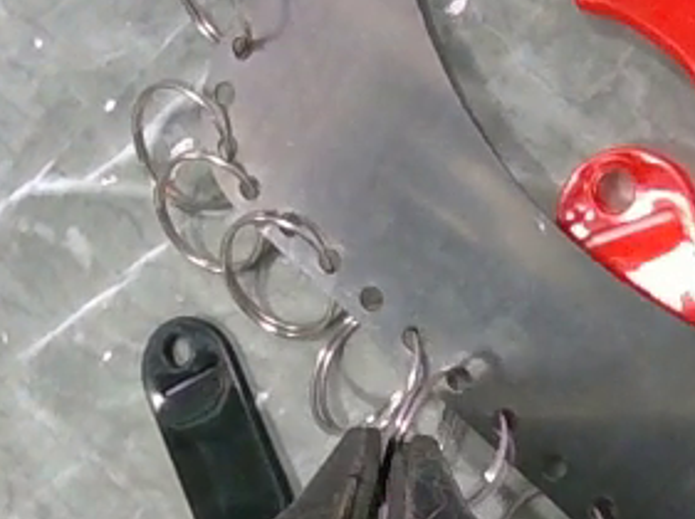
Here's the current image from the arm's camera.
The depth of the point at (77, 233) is 20.4 centimeters.
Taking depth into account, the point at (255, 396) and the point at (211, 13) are 7.1 centimeters apart.
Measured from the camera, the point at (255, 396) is 18.2 centimeters away.
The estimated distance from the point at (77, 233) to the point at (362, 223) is 6.9 centimeters.
